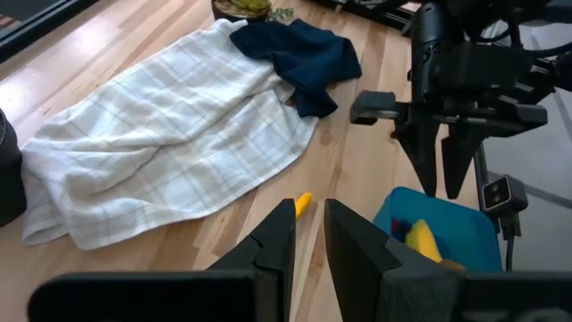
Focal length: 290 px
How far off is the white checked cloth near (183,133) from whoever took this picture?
around 0.383 meters

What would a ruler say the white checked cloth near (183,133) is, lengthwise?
around 0.367 meters

